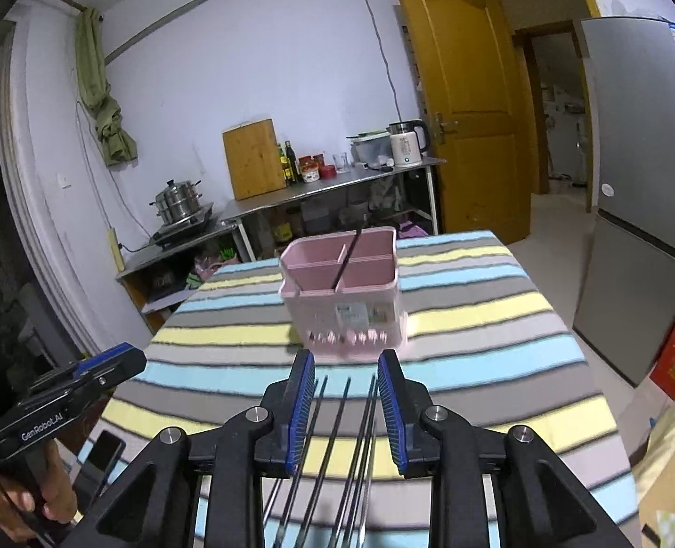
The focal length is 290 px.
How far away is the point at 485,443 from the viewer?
62 millimetres

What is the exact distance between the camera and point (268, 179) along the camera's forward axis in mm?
1616

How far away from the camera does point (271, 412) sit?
0.248 feet

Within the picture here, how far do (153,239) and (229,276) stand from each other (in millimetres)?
823

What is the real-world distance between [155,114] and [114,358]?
6.111 ft

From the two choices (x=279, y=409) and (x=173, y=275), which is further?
(x=173, y=275)

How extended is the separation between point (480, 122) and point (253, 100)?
137.6 centimetres

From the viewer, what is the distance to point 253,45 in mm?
1306

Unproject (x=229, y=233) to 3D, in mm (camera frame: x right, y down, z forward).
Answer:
(-529, -202, 1342)

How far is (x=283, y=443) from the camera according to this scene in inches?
2.61

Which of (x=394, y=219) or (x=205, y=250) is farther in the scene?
(x=394, y=219)

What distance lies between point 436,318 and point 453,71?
5.317 feet

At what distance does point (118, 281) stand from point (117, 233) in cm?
30.5

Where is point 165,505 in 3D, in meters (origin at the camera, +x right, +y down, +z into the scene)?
(-0.039, 0.051, 0.040)

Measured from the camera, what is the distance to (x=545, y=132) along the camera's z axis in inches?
94.46

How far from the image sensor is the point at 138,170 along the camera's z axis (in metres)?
1.437

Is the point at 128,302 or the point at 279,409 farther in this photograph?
the point at 128,302

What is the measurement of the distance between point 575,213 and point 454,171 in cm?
177.1

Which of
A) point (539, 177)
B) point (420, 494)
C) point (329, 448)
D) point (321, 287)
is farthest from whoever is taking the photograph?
point (539, 177)

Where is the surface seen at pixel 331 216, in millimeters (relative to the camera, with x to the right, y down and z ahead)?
(-38, -354, 1759)

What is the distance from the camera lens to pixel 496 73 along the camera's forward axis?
4.327 ft

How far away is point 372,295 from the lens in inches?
12.74

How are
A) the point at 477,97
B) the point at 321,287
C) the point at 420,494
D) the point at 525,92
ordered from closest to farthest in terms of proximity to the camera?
the point at 420,494
the point at 321,287
the point at 477,97
the point at 525,92
